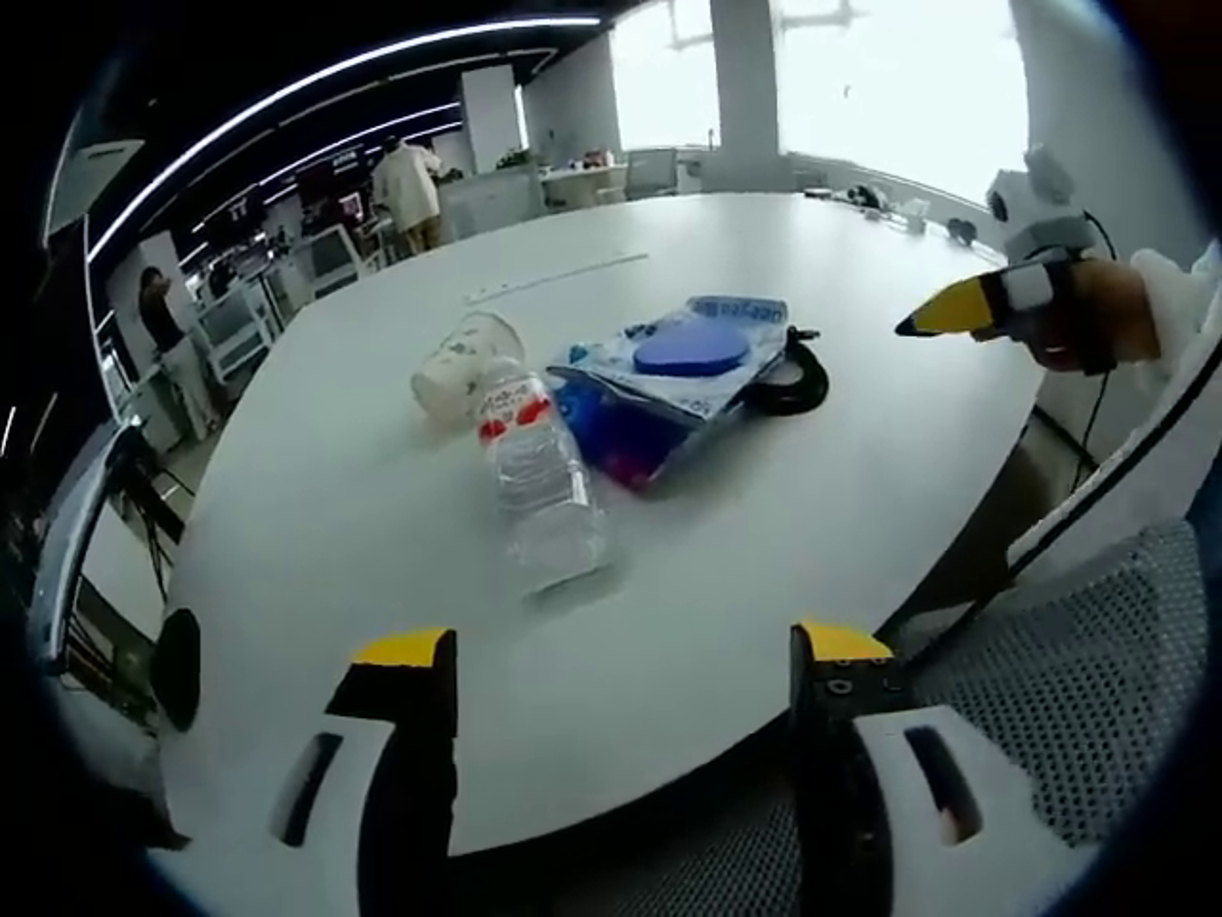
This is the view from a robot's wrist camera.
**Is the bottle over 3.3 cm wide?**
yes

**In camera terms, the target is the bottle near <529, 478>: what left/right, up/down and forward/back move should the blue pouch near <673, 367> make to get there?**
7.9 cm to the left, then 6.9 cm down, then 6.0 cm back

